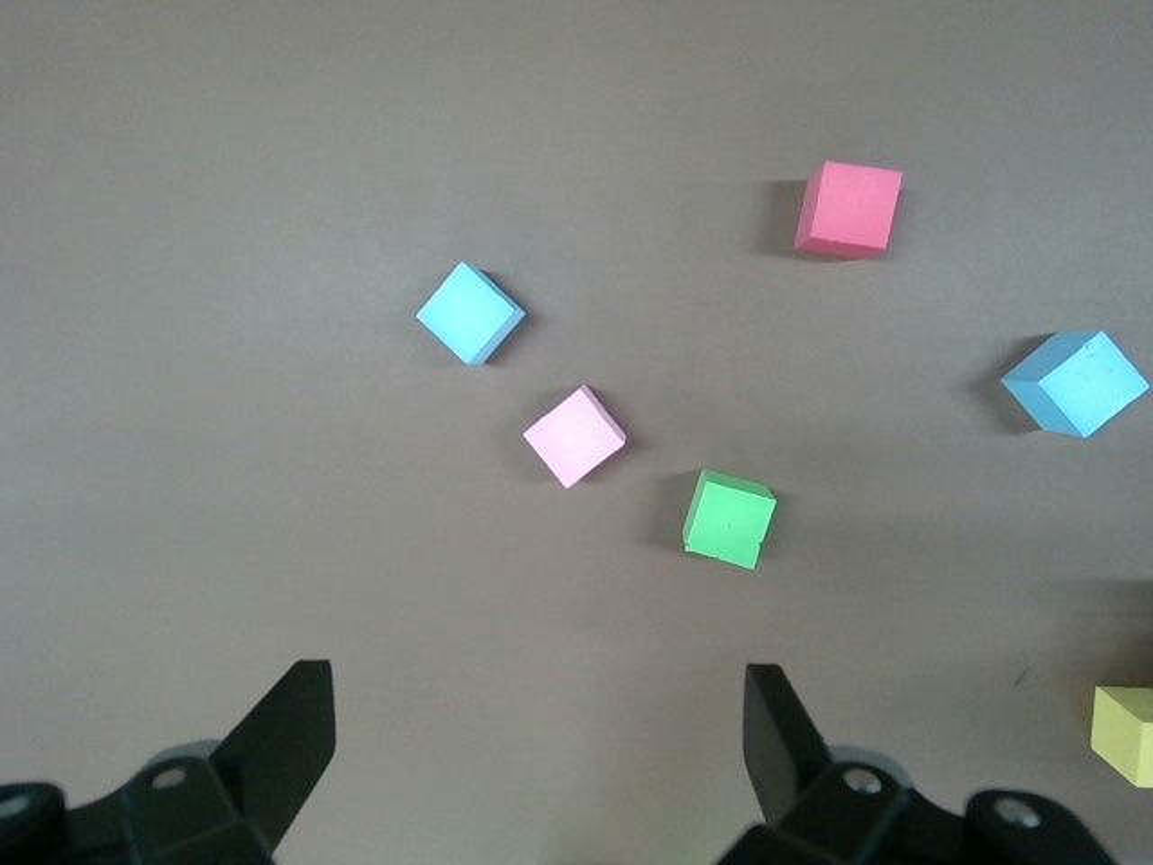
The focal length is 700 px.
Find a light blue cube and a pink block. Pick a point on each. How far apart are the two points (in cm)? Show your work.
Light blue cube: pixel (1074, 382), depth ≈ 54.4 cm
Pink block: pixel (579, 433), depth ≈ 58.0 cm
Offset in the image plane ≈ 39.1 cm
Depth offset = 58.0 − 54.4 = 3.6 cm
Distance = √(offset in the image plane² + depth offset²) = √(39.1² + 3.6²) = 39.3 cm
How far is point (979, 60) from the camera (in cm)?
57.1
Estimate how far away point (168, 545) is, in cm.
68.6
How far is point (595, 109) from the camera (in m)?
0.601
